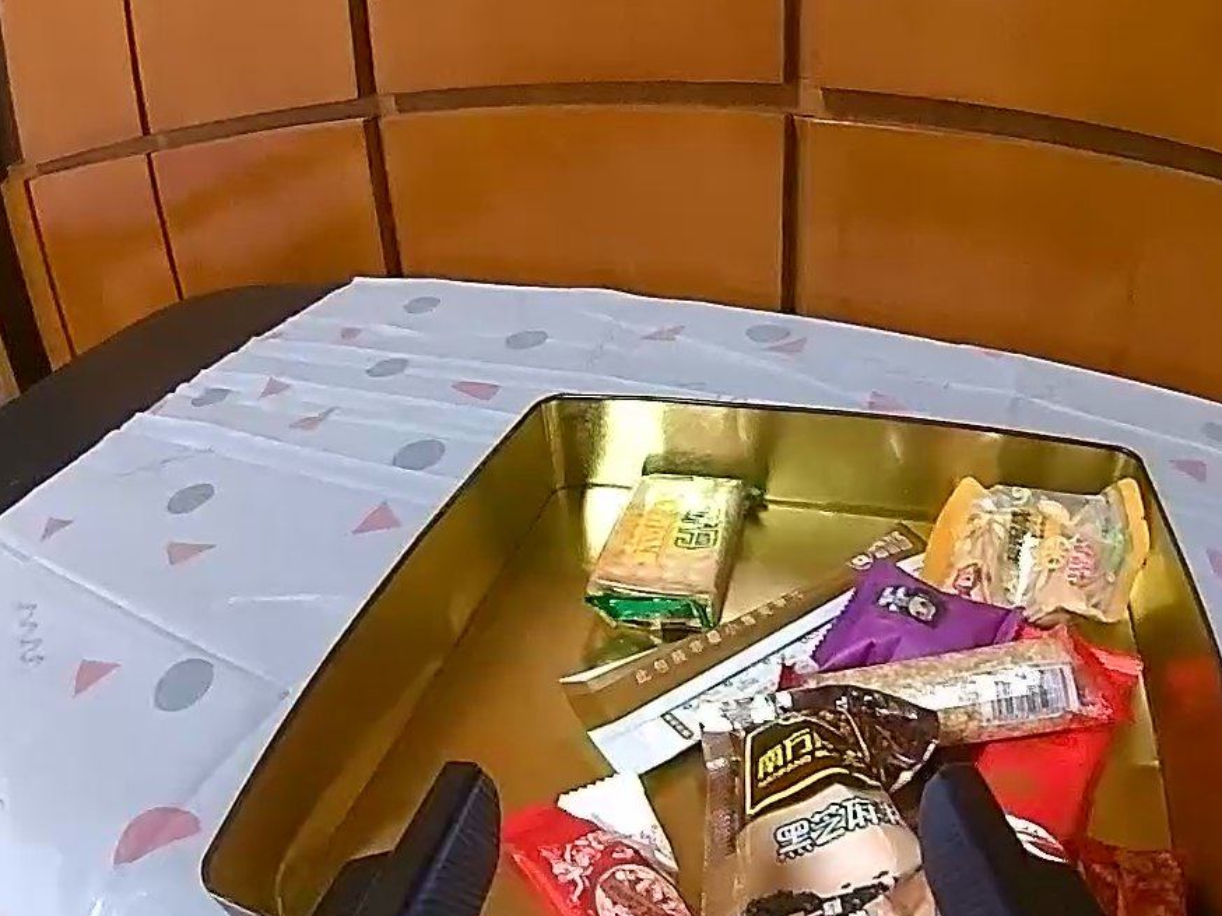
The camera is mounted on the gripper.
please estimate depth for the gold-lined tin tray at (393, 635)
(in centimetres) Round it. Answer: Maybe 29 centimetres.
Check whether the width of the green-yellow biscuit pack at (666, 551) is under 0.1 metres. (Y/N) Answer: Y
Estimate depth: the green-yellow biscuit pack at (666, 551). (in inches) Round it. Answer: It's 13 inches away.
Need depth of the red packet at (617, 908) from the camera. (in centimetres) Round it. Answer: I'd say 22 centimetres.
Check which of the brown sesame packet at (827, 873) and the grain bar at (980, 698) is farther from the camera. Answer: It's the grain bar.
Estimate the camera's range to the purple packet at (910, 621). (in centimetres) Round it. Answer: Approximately 29 centimetres.
